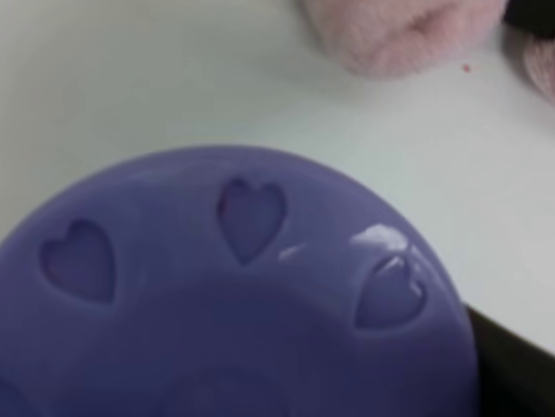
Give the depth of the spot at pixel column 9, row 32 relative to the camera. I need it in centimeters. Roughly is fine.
The spot at pixel column 9, row 32 lies at roughly 27 centimeters from the camera.
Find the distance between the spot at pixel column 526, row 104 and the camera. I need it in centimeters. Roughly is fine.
The spot at pixel column 526, row 104 is at a depth of 25 centimeters.
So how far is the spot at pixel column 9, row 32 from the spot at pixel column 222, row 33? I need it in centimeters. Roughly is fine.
The segment joining the spot at pixel column 9, row 32 and the spot at pixel column 222, row 33 has a length of 10 centimeters.
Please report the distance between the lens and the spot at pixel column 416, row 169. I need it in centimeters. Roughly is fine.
The spot at pixel column 416, row 169 is at a depth of 25 centimeters.
